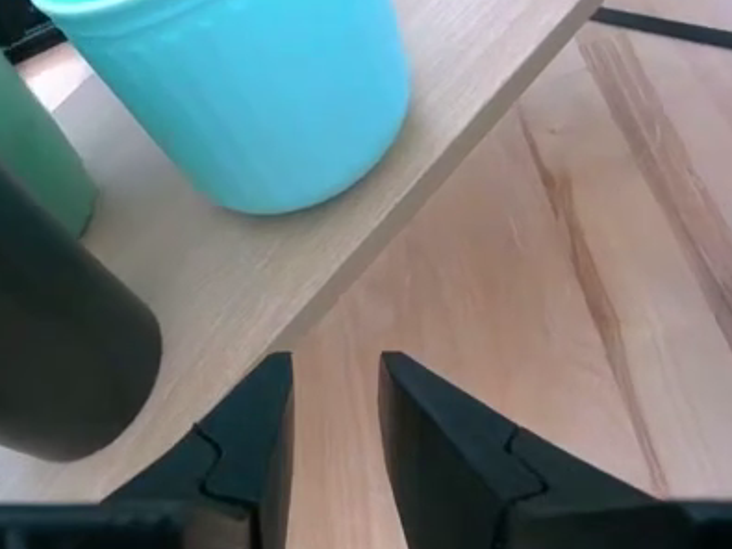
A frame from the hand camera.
Can you tell how far the surface at (499, 451) is from the camera? Roughly is fine.

Roughly 7 cm from the viewpoint.

What's the camera depth reading for the surface at (345, 282)? Roughly is fine.

About 19 cm.

Please tell me whether the surface at (128, 349) or the surface at (139, 134) is farther from the camera.

The surface at (139, 134) is more distant.

How much distance lies between the surface at (128, 349) and the surface at (139, 134), point to point? Roughly is fine.

Looks like 12 cm.

please estimate depth for the surface at (95, 67)
Roughly is fine.

The depth is 14 cm.

How much distance separates the camera from the surface at (566, 177)? Roughly is fine.

Depth: 35 cm.

In this picture, how far from the camera is the surface at (136, 427)? Roughly is fine.

17 cm.

